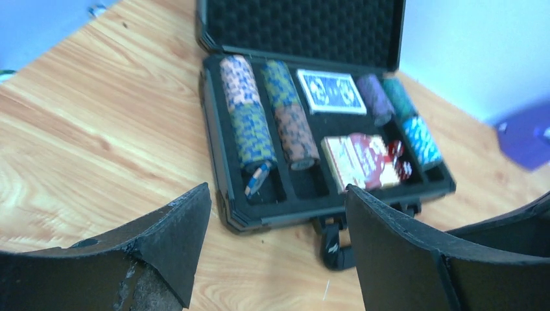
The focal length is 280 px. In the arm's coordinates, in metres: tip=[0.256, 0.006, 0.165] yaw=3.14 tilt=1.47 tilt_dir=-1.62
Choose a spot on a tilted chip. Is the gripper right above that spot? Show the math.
Tilted chip: pixel (258, 178)
Going straight down, the gripper lands at: (216, 256)
Offset right in the image ~ 0.020 m
Offset up in the image ~ 0.061 m
Image right, in the arm's axes = (cos(yaw), sin(yaw)) = (cos(3.14), sin(3.14)) = (-1.000, 0.002)
Image up, in the arm's axes = (-sin(yaw), cos(yaw)) = (-0.002, -1.000)
Move = offset right * image right + offset up * image up = 0.020 * (-1.000, 0.002) + 0.061 * (-0.002, -1.000) = (-0.020, -0.061) m
New position = tip + move = (0.256, 0.006) + (-0.020, -0.061) = (0.236, -0.055) m
Distance to move = sqrt((-0.020)**2 + (-0.061)**2) = 0.064 m
Lined up (within 0.02 m)? 0.064 >= 0.02, so no
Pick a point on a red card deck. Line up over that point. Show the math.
Red card deck: pixel (360, 161)
Going straight down, the gripper lands at: (216, 256)
Offset right in the image ~ 0.140 m
Offset up in the image ~ 0.106 m
Image right, in the arm's axes = (cos(yaw), sin(yaw)) = (cos(3.14), sin(3.14)) = (-1.000, 0.002)
Image up, in the arm's axes = (-sin(yaw), cos(yaw)) = (-0.002, -1.000)
Move = offset right * image right + offset up * image up = 0.140 * (-1.000, 0.002) + 0.106 * (-0.002, -1.000) = (-0.140, -0.106) m
New position = tip + move = (0.256, 0.006) + (-0.140, -0.106) = (0.116, -0.100) m
Distance to move = sqrt((-0.140)**2 + (-0.106)**2) = 0.176 m
Lined up before moving (within 0.02 m)? 0.176 >= 0.02, so no
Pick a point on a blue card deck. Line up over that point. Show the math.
Blue card deck: pixel (331, 91)
Going straight down, the gripper lands at: (216, 256)
Offset right in the image ~ 0.116 m
Offset up in the image ~ 0.213 m
Image right, in the arm's axes = (cos(yaw), sin(yaw)) = (cos(3.14), sin(3.14)) = (-1.000, 0.002)
Image up, in the arm's axes = (-sin(yaw), cos(yaw)) = (-0.002, -1.000)
Move = offset right * image right + offset up * image up = 0.116 * (-1.000, 0.002) + 0.213 * (-0.002, -1.000) = (-0.116, -0.213) m
New position = tip + move = (0.256, 0.006) + (-0.116, -0.213) = (0.140, -0.207) m
Distance to move = sqrt((-0.116)**2 + (-0.213)**2) = 0.243 m
Lined up before moving (within 0.02 m)? 0.243 >= 0.02, so no
